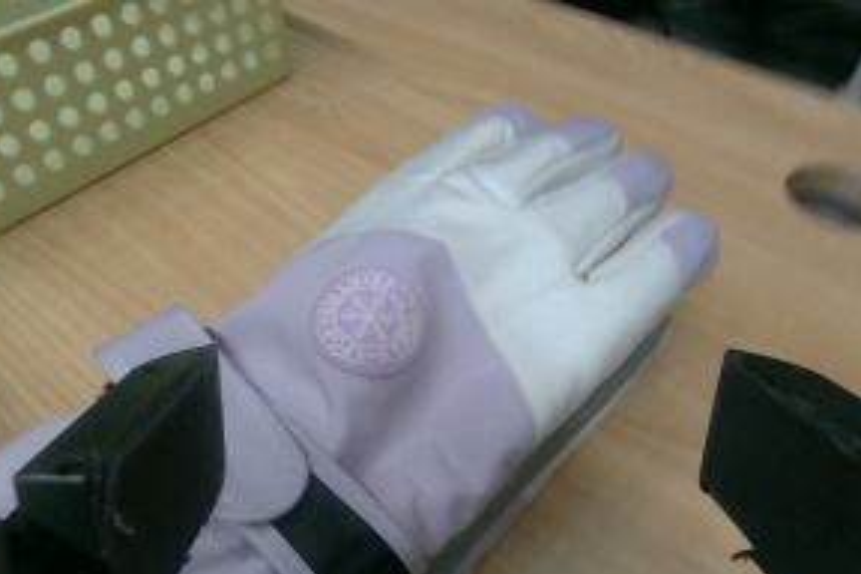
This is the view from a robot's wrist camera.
> Jaw opening for the round emblem at (366, 321)?
a. 0.8 cm
b. 2.8 cm
c. 5.3 cm
d. 1.4 cm
b.
> Work out how far the round emblem at (366, 321) is from the camera's viewpoint.
a. 11.7 cm
b. 8.3 cm
c. 16.5 cm
c.
